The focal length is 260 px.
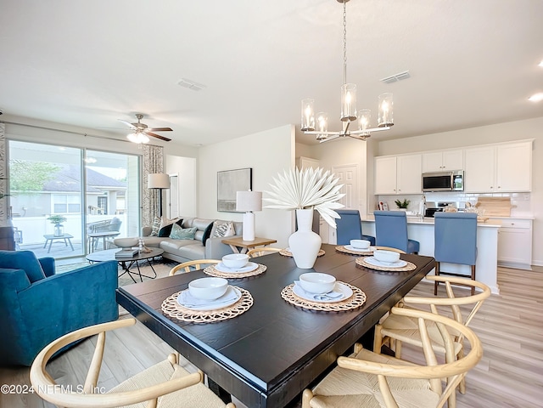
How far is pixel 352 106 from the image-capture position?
2.14 meters

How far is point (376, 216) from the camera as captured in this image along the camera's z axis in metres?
3.71

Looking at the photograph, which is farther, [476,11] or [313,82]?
[313,82]

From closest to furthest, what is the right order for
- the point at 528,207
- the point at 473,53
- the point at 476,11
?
1. the point at 476,11
2. the point at 473,53
3. the point at 528,207

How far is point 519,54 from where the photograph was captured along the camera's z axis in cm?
256

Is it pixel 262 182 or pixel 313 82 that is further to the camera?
pixel 262 182

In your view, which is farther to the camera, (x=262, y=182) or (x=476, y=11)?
(x=262, y=182)

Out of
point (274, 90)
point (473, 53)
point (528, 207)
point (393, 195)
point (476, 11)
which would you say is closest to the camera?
point (476, 11)

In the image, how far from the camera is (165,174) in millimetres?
5754

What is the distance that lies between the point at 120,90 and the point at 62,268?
343 cm

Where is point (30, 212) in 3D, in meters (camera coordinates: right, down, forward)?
(-4.50, 0.15, 4.75)

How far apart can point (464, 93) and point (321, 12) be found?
2673 mm

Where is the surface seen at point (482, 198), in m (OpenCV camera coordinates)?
(4.25, -0.11, 5.14)

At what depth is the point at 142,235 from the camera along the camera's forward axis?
18.5ft

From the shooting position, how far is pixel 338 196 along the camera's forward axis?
1601 millimetres

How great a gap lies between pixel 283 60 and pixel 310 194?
70.1 inches

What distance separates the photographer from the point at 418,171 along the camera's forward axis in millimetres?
5570

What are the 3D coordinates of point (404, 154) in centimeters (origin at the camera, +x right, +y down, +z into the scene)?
(299, -112, 575)

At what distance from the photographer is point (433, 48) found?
244cm

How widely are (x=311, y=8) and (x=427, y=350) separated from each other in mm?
2314

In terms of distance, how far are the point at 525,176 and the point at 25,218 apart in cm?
905

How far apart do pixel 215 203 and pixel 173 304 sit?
5.68 m

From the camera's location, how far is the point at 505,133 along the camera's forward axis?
4840mm
